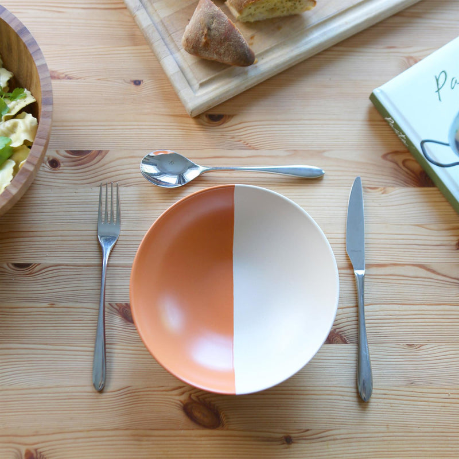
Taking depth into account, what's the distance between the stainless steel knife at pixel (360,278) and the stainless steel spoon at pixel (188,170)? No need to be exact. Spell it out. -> twenty centimetres
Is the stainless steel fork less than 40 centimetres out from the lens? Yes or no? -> no
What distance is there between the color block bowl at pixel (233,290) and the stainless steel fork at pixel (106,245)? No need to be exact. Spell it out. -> thirteen centimetres
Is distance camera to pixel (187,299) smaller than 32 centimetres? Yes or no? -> no
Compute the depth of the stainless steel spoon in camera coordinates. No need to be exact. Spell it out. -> sixty-one centimetres
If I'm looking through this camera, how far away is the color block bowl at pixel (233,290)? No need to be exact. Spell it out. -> fifty-nine centimetres
